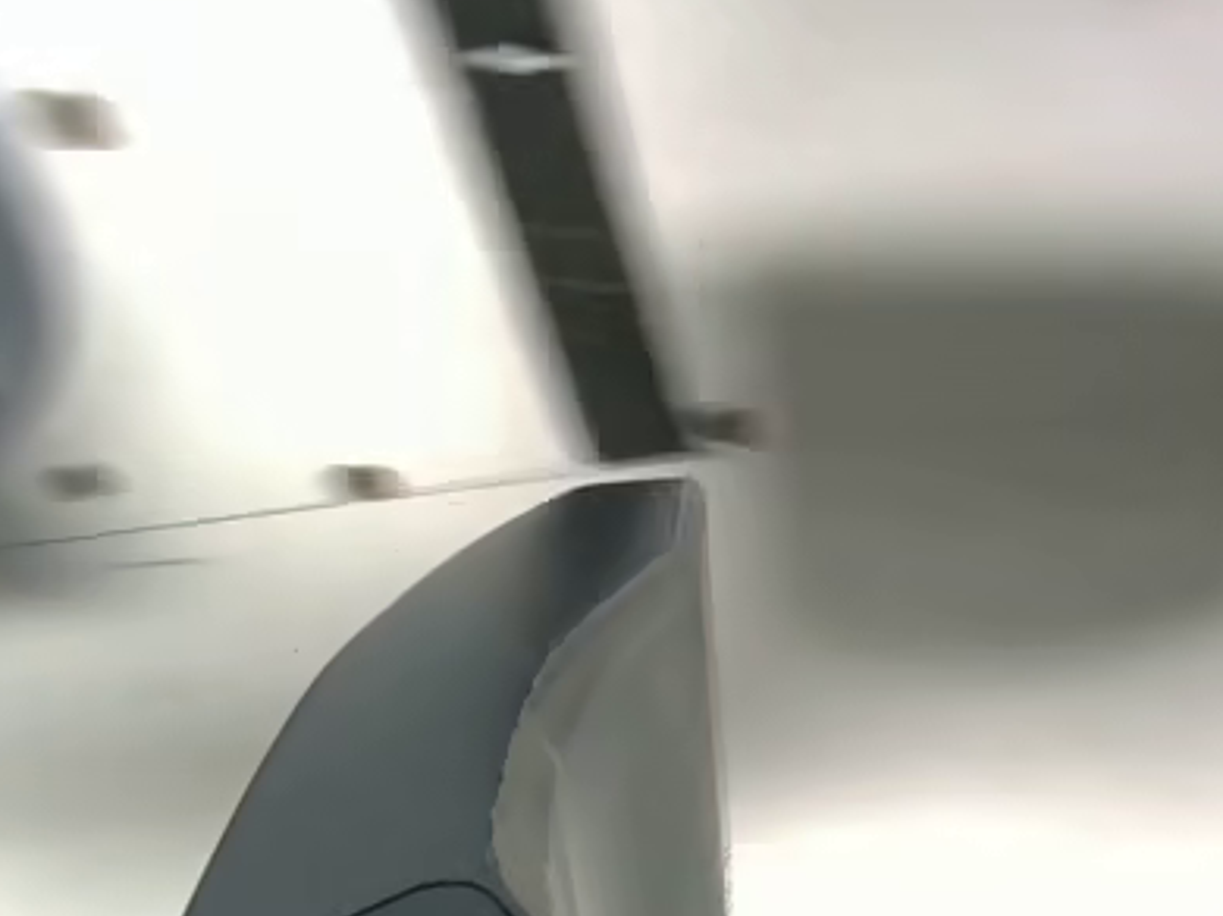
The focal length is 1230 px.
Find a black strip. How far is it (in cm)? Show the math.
Pixel: (547, 149)
Opposite edges: (493, 166), (588, 134)
Size in the image = sqrt((588 - 493)^2 + (166 - 134)^2) = 100 px
True size: about 1.4 cm
Depth = focal length * true size / size in the image = 1230 * 1.4 / 100 = 17.2 cm
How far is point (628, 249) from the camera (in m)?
0.176
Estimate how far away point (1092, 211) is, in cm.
16.8
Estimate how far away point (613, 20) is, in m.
0.153
